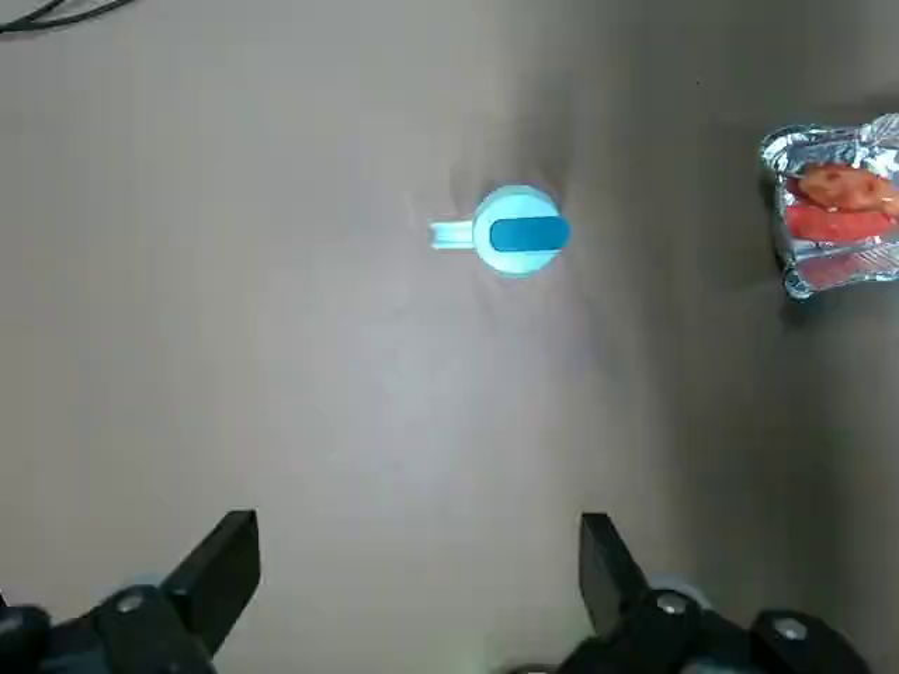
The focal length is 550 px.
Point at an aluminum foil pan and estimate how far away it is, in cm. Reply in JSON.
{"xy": [835, 174], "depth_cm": 51.4}
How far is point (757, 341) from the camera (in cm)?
56.2
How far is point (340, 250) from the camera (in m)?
0.576
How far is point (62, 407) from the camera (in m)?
0.650
